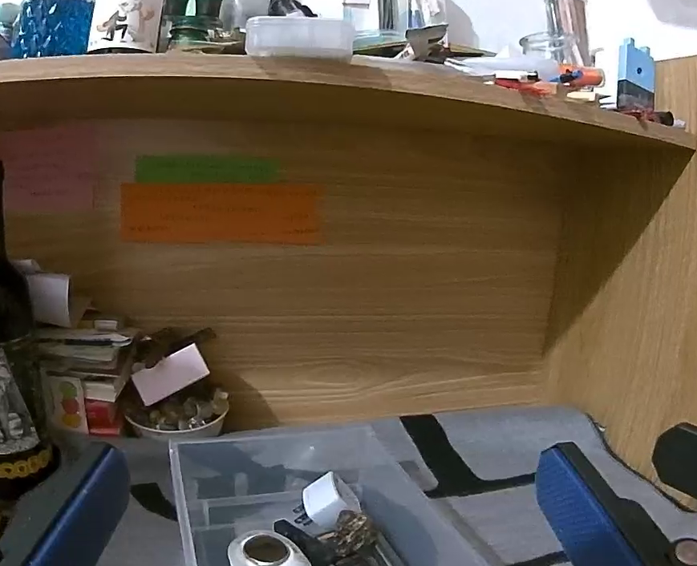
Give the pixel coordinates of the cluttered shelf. (253, 70)
